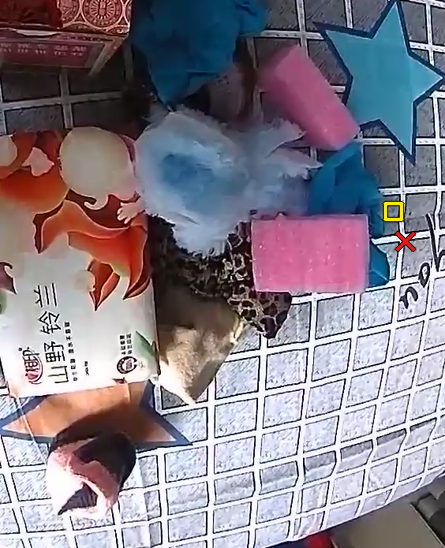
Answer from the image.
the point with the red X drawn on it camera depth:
15.4in.
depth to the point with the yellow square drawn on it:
15.0in.
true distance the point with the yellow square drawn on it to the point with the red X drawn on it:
1.2in.
